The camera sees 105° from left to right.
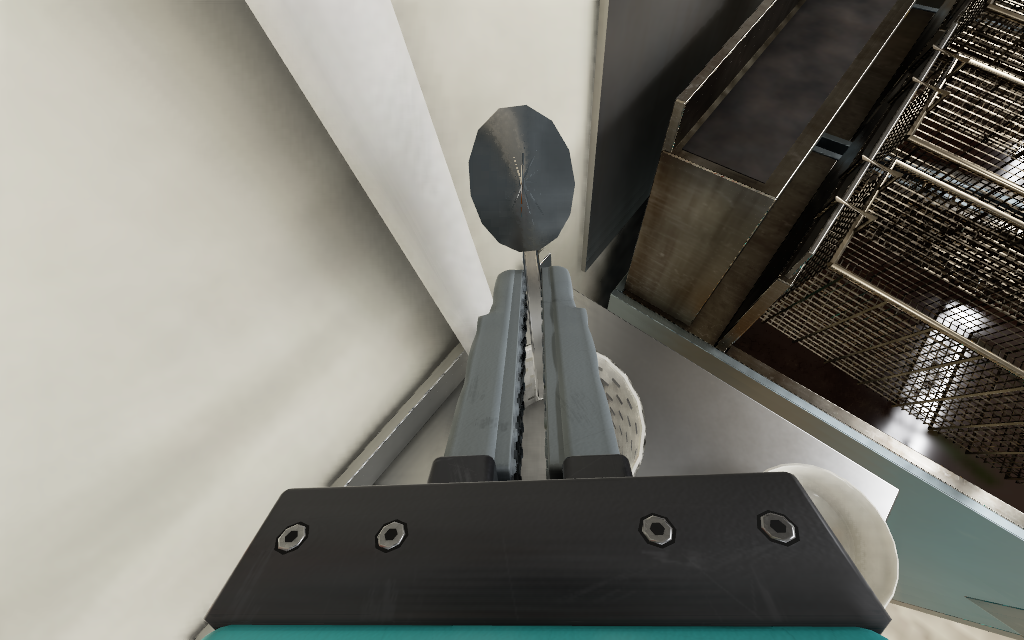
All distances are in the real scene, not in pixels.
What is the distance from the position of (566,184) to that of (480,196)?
0.093ft

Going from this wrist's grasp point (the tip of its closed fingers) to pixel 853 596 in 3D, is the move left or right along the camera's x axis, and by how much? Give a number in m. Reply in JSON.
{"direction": "right", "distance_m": 0.029}

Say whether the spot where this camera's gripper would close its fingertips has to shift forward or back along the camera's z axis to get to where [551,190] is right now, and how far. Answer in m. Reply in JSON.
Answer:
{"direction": "back", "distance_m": 0.036}

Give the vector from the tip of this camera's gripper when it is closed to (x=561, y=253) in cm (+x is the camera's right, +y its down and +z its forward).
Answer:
(5.0, -6.6, 30.9)

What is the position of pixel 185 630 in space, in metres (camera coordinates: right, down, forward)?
(-0.241, 0.229, 0.293)

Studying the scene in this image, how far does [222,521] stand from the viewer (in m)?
0.258

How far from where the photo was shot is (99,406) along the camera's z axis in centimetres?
16.0

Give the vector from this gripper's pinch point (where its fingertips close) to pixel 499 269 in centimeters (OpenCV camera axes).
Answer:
(-2.1, -3.3, 20.4)

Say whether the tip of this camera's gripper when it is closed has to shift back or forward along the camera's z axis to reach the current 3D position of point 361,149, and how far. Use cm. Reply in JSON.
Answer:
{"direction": "back", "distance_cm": 2.3}

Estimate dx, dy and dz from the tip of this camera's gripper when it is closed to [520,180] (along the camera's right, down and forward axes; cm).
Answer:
(-0.6, -3.2, -3.7)

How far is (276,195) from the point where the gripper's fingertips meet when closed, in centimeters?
11.7

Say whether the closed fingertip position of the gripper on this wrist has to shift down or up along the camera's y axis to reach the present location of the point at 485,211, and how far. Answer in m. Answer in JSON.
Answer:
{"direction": "up", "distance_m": 0.023}

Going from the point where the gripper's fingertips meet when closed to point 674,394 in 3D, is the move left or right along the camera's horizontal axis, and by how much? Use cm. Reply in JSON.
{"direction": "right", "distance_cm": 14.6}

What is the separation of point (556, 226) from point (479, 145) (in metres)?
0.039

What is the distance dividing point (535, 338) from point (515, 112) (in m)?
0.107

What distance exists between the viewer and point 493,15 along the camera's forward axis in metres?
0.208

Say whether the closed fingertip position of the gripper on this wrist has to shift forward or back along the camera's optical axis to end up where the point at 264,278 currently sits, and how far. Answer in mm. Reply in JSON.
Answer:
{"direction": "forward", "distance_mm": 20}

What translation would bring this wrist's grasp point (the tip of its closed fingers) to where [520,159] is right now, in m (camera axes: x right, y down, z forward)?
(-0.007, -0.036, -0.043)

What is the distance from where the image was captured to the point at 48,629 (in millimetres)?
199

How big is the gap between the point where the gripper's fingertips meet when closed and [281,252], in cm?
12.1
